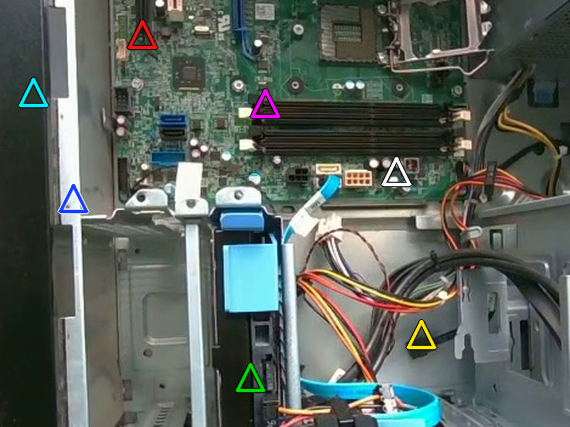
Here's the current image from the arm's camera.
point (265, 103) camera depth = 32.5 centimetres
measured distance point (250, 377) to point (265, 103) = 19.5 centimetres
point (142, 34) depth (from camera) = 32.6 centimetres
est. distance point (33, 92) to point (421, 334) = 28.6 centimetres
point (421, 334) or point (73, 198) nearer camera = point (73, 198)
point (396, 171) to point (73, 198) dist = 22.5 centimetres
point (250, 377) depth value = 18.5 centimetres
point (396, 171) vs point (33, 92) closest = point (33, 92)
